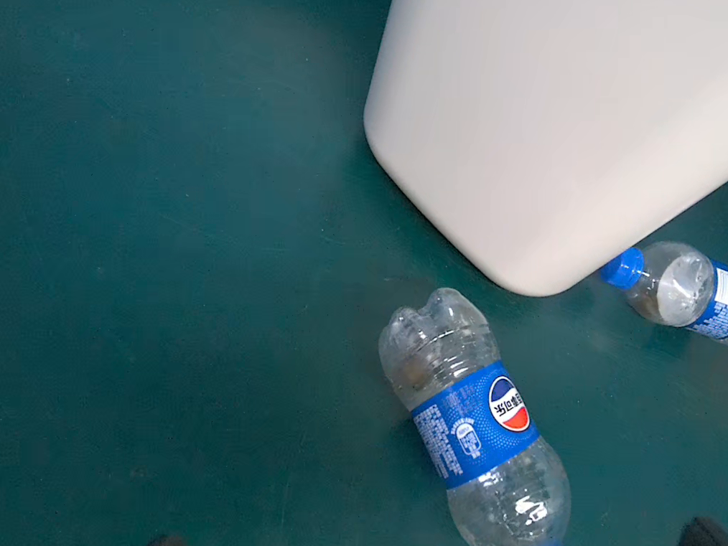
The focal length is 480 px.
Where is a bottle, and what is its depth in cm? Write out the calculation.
Location: (499, 467)
Edge pixels: (445, 482), (540, 435)
Size in pixels = √((540 - 445)² + (482 - 435)²) = 106 px
Real size ≈ 5.1 cm
Distance = focal length × real size / size in pixels = 480 × 5.1 / 106 = 23.1 cm
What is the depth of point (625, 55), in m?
0.201
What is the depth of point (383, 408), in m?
0.273
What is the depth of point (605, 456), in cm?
31.9
